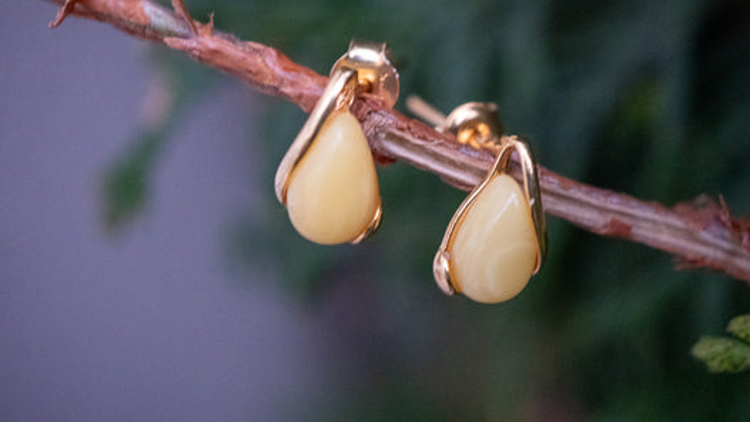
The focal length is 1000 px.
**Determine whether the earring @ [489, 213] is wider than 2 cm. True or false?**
false

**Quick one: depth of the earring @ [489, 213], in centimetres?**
7.6 cm.

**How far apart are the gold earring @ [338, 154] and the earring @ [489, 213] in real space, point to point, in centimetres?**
Around 1.2 cm, point to point.

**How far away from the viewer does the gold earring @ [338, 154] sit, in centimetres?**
Somewhere near 7.5 cm.

